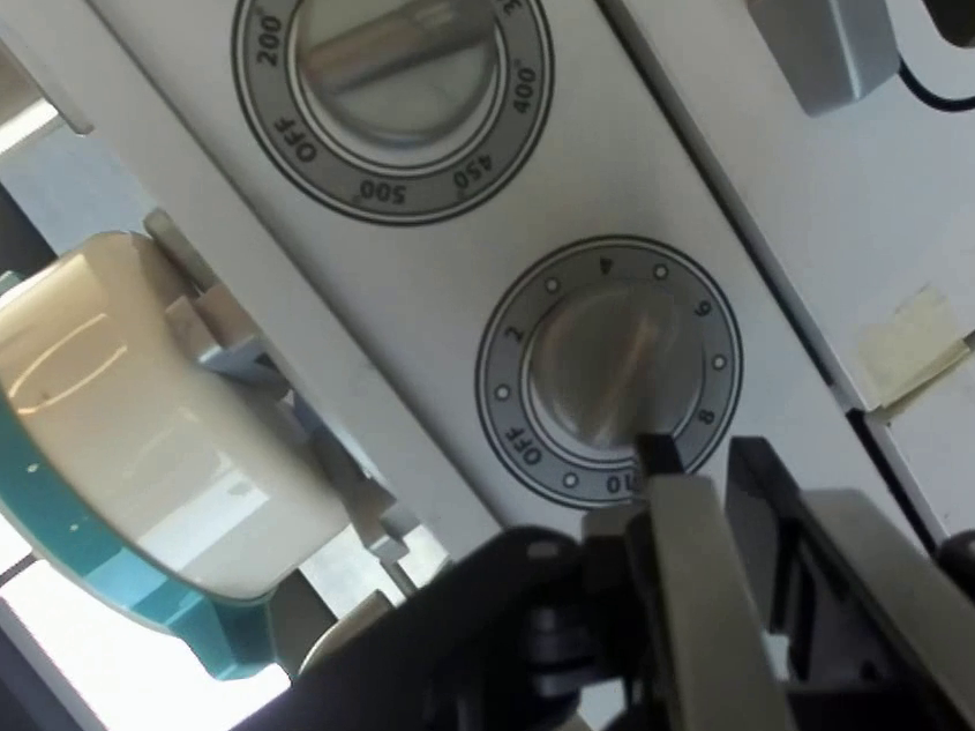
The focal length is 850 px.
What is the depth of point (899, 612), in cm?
9.9
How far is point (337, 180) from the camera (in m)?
0.153
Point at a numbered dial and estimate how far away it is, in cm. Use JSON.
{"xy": [392, 42], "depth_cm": 13.8}
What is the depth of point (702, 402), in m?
0.178
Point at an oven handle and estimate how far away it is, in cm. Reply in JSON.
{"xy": [818, 9], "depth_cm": 14.9}
